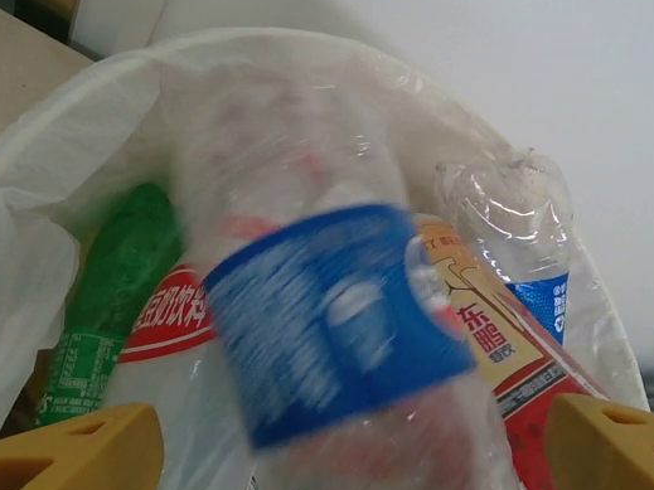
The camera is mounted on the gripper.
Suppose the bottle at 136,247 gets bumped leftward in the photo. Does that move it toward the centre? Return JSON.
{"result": "no"}
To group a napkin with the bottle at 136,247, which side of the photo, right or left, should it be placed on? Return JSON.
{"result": "left"}
